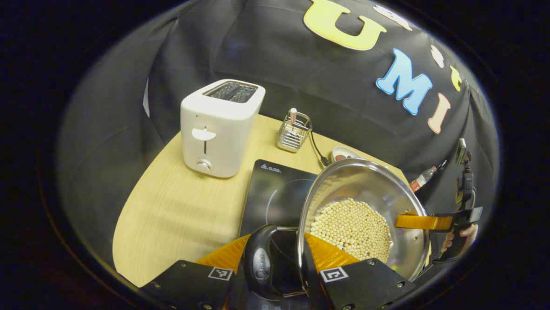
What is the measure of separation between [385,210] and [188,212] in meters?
0.377

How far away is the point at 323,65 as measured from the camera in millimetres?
435

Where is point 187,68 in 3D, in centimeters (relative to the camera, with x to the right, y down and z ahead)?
(-34.0, -38.5, 40.5)

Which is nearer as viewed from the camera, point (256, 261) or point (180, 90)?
point (256, 261)

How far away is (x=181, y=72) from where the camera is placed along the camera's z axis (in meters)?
0.409

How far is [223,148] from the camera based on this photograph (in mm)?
239

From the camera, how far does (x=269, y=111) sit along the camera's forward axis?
581 mm

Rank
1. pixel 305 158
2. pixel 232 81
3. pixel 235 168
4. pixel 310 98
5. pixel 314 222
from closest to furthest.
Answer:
pixel 314 222, pixel 235 168, pixel 232 81, pixel 305 158, pixel 310 98

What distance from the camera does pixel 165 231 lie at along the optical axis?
171mm

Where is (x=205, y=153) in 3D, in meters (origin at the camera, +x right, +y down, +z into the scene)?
(-0.123, -0.004, 0.244)

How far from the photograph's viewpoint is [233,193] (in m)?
0.289

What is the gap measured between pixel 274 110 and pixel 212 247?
553mm

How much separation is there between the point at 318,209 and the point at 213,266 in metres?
0.163

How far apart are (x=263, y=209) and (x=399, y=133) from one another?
849 mm

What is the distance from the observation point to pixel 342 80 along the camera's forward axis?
471 millimetres

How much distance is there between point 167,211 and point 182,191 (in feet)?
0.190

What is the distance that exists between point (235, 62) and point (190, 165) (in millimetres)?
435

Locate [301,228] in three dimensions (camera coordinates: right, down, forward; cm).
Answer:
(2.2, 6.8, 10.6)

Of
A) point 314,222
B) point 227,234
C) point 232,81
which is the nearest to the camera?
point 314,222

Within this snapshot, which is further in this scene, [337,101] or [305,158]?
[337,101]

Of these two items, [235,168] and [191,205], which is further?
[235,168]

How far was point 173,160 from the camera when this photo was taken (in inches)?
11.53

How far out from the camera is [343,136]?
26.30 inches
